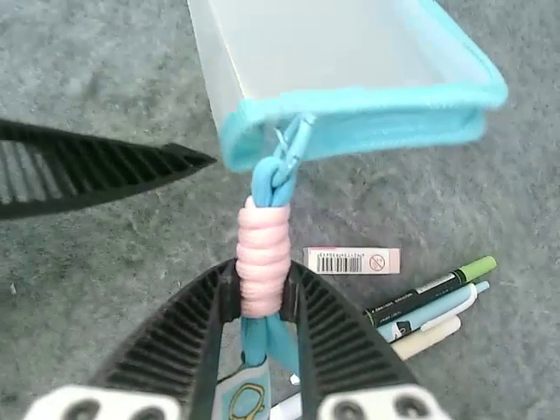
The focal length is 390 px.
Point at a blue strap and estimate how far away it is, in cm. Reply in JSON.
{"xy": [267, 179], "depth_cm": 11.8}
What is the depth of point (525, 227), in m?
0.276
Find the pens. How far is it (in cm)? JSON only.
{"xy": [429, 298], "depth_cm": 25.3}
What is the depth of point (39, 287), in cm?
22.9
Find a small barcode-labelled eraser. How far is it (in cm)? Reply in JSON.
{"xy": [352, 261], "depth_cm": 24.3}
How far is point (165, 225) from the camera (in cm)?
24.2
